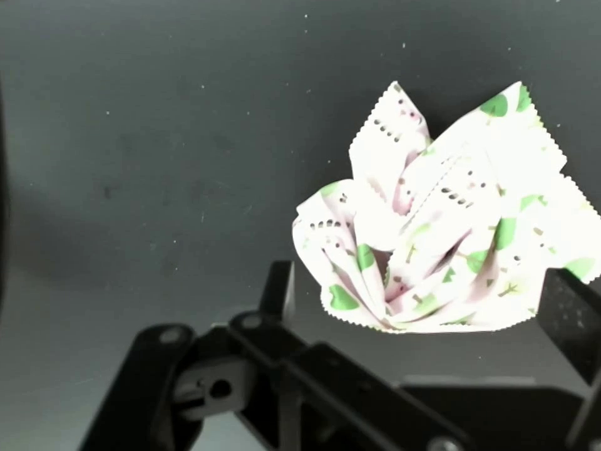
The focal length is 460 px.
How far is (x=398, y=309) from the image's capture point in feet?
0.74

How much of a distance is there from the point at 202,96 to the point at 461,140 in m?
0.14

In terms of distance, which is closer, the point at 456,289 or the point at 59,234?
the point at 456,289

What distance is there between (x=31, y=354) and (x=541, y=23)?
17.11 inches

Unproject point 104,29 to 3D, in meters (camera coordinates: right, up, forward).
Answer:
(-0.109, 0.109, 0.265)

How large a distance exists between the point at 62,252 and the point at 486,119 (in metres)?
0.30

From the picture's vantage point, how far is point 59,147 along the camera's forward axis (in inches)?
11.99

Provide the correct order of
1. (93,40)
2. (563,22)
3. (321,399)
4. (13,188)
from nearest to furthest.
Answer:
(321,399) < (563,22) < (93,40) < (13,188)

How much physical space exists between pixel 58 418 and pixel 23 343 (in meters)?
0.08

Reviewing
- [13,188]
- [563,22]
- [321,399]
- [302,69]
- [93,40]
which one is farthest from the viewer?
[13,188]

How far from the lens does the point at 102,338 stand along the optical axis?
0.37 meters

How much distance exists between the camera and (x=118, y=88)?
277 millimetres

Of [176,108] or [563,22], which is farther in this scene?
[176,108]

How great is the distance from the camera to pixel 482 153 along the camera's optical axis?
0.684 feet

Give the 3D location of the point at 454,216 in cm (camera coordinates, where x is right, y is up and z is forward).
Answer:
(7.3, 0.4, 21.1)

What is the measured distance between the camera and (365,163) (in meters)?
0.22

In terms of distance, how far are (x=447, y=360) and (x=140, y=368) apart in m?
0.24

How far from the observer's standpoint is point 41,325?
0.38 metres

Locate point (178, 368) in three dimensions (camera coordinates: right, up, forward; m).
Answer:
(-0.026, -0.030, 0.100)

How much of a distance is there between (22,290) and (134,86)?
7.79 inches

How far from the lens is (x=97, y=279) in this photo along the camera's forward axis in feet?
1.13

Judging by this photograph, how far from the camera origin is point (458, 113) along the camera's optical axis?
0.23 m

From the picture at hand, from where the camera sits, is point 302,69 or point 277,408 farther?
point 302,69
